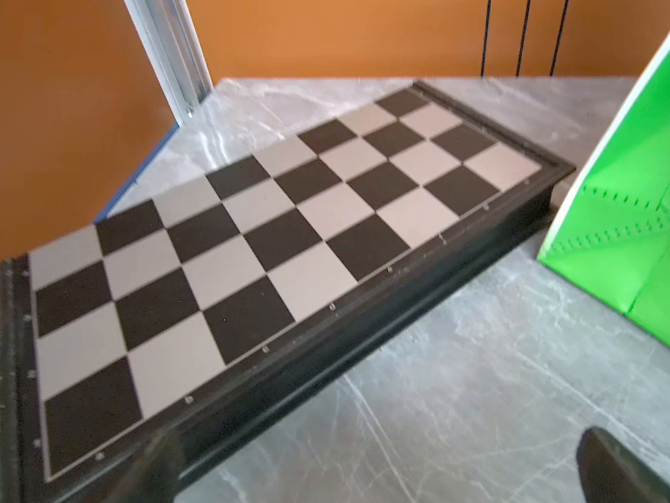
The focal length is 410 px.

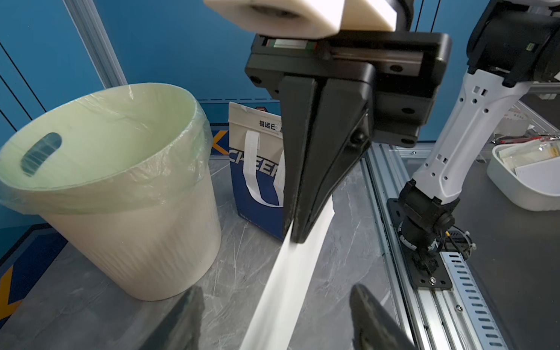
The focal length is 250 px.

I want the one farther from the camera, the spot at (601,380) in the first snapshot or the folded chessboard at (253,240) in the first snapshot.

The folded chessboard at (253,240) in the first snapshot

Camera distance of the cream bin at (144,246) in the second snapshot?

Approximately 37.9 centimeters

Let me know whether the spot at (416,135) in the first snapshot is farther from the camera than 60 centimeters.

No

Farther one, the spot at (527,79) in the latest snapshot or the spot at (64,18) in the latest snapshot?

The spot at (64,18) in the latest snapshot

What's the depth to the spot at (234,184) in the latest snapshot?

Approximately 54.6 centimeters

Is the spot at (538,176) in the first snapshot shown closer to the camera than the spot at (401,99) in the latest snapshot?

No

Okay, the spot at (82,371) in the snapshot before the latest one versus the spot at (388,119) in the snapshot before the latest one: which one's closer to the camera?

The spot at (82,371) in the snapshot before the latest one

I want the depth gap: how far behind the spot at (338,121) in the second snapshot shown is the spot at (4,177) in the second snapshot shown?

Approximately 18.3 centimeters

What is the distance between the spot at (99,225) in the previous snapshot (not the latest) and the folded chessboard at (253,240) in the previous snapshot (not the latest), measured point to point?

Approximately 10.3 centimeters

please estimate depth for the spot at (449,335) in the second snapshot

Approximately 43.3 centimeters

